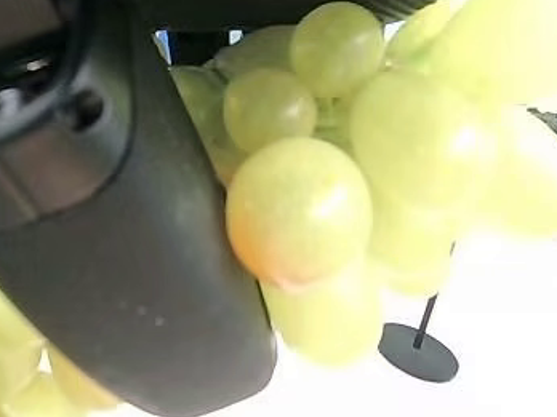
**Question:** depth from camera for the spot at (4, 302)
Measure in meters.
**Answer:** 0.080 m

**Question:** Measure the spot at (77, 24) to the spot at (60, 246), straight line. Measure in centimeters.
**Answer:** 2.9 cm

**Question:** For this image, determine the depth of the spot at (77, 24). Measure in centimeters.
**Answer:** 5.0 cm

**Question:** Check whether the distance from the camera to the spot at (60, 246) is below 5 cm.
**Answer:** no

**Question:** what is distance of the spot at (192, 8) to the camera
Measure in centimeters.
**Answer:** 6.8 cm

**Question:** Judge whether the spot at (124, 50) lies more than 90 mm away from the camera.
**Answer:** no

